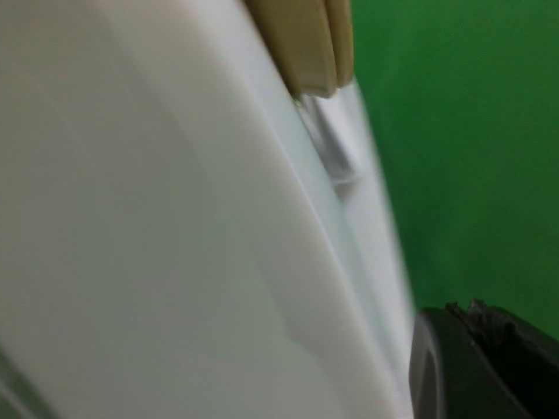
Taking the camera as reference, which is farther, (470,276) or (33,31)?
(470,276)

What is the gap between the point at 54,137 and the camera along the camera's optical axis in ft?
0.434

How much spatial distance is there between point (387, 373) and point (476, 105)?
1.862 feet

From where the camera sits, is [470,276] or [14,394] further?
[470,276]

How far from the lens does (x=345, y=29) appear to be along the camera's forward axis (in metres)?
0.160

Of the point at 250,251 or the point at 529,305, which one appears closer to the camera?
the point at 250,251

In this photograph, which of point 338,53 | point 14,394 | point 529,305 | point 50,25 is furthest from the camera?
point 529,305

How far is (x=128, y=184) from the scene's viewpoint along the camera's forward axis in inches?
5.23

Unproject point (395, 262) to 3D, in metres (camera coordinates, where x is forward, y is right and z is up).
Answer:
(0.367, 0.081, -0.037)

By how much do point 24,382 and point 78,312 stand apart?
63 millimetres

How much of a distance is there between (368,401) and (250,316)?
0.049 m

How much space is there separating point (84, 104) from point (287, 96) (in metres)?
0.051

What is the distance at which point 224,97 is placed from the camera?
111 mm

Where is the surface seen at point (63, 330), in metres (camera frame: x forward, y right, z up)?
(0.182, -0.075, -0.042)

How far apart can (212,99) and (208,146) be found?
1.0 centimetres

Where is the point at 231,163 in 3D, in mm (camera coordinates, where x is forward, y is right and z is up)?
(117, -11, 10)

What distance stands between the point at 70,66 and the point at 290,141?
53mm

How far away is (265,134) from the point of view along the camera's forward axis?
0.118 metres

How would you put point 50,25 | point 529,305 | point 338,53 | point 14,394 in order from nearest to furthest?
point 50,25
point 338,53
point 14,394
point 529,305

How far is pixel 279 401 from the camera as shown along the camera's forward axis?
166mm

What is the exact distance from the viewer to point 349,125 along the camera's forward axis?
1.319ft

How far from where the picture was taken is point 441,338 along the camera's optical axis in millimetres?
102

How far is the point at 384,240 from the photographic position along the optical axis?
377 millimetres
